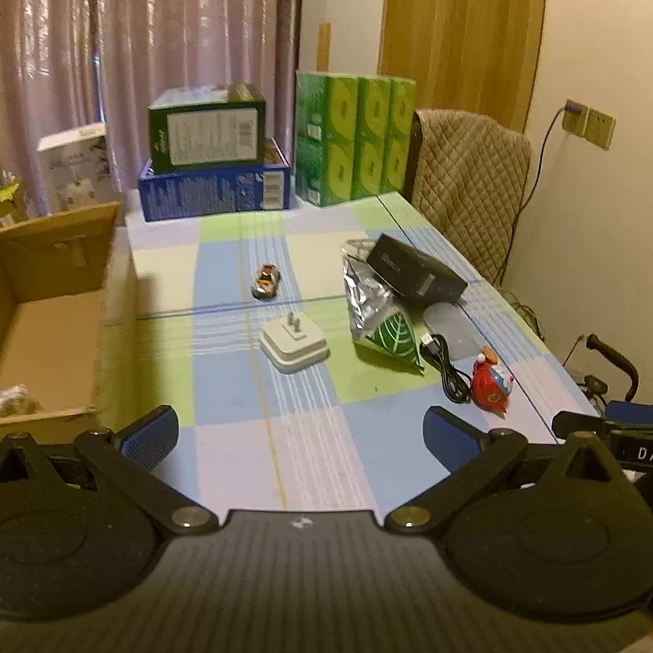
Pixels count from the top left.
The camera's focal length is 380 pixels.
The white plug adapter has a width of 6.6 cm.
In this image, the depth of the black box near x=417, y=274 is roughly 41.5 cm.
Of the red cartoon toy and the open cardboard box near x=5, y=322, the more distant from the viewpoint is the open cardboard box.
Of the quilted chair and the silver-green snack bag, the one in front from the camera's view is the silver-green snack bag.
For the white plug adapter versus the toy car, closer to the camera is the white plug adapter.
